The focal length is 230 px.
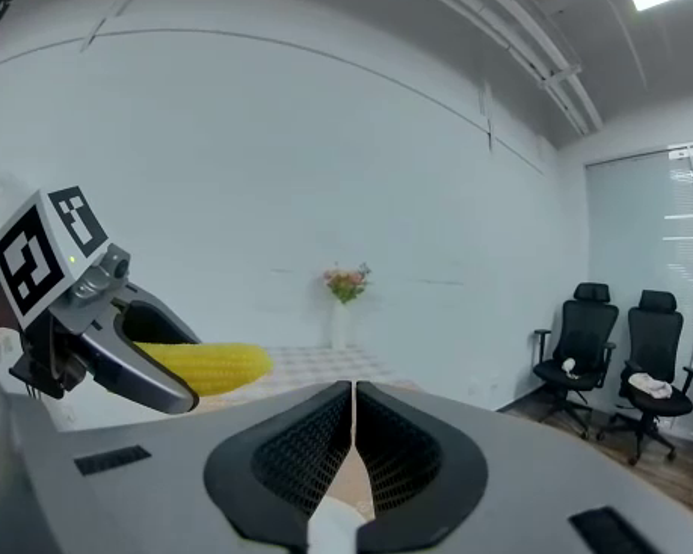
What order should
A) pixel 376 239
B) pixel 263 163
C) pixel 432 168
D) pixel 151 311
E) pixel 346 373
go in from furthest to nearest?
pixel 432 168 → pixel 376 239 → pixel 263 163 → pixel 346 373 → pixel 151 311

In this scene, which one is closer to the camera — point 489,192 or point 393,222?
point 393,222

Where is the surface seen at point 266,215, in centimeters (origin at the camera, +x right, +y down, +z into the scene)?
(-30.9, -23.5, 83.5)

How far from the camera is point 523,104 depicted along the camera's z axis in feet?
4.65

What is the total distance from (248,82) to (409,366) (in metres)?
1.53

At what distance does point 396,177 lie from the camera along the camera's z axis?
1007 mm

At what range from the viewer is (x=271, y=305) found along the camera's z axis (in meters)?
0.87

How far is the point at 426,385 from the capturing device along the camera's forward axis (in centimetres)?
116.4

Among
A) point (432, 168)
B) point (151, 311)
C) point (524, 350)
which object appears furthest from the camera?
point (524, 350)

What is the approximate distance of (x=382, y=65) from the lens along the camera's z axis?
943mm

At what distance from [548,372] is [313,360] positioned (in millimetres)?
1773

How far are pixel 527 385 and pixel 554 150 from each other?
236.3cm

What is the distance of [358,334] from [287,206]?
620mm

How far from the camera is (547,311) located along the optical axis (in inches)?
63.47

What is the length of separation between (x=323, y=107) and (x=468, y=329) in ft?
4.63

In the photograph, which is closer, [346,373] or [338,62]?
[346,373]

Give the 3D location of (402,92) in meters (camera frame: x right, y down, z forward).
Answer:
(0.289, -0.989, 0.990)

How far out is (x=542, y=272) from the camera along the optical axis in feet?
5.04

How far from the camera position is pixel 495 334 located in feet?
4.42

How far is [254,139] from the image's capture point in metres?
0.79

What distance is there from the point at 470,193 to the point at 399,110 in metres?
0.62

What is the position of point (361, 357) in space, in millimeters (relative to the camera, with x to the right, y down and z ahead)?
(57, 313, 865)

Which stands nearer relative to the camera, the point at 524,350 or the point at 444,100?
the point at 444,100
